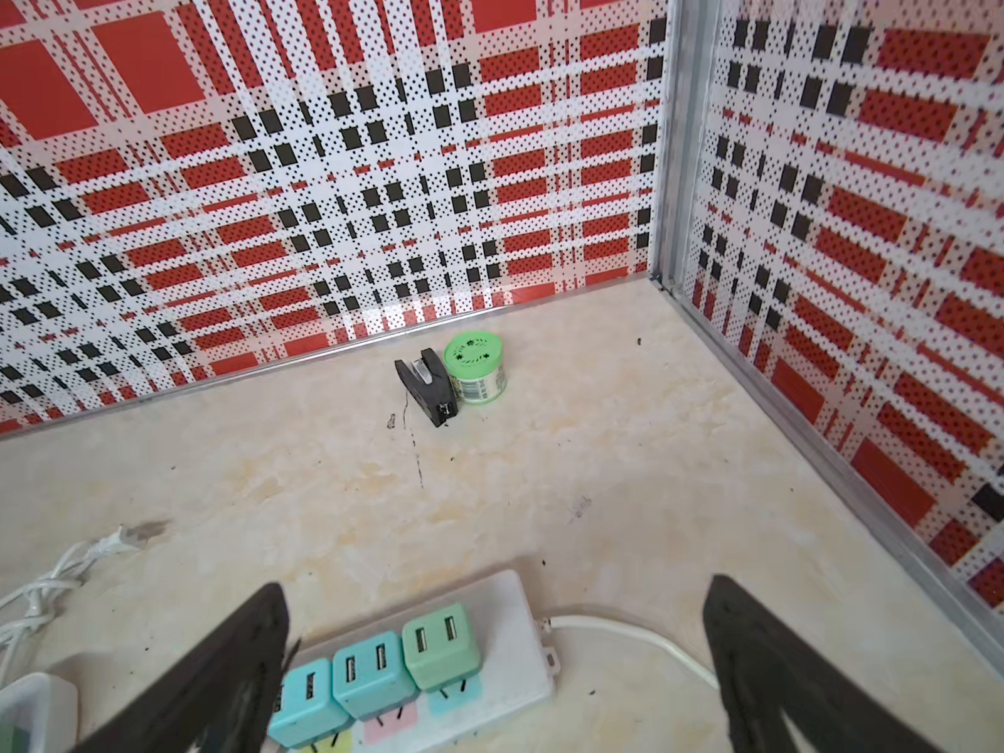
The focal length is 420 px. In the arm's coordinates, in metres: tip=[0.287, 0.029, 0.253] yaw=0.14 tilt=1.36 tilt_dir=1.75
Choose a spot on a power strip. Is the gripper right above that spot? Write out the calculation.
Power strip: at (509, 619)
Spot straight below the gripper: below the picture
Gap right in the picture: about -0.019 m
Gap up in the picture: about 0.083 m
Picture right, in the arm's axes = (cos(yaw), sin(yaw)) = (cos(0.14), sin(0.14)) = (0.990, 0.140)
Picture up, in the arm's axes = (-sin(yaw), cos(yaw)) = (-0.140, 0.990)
Move = gap right * picture right + gap up * picture up = -0.019 * (0.990, 0.140) + 0.083 * (-0.140, 0.990) = (-0.030, 0.080) m
Goal = tip + move = (0.287, 0.029) + (-0.030, 0.080) = (0.257, 0.109) m
Length of the move = sqrt((-0.030)^2 + 0.080^2) = 0.085 m
Lined up (within 0.02 m)? 0.085 >= 0.02, so no
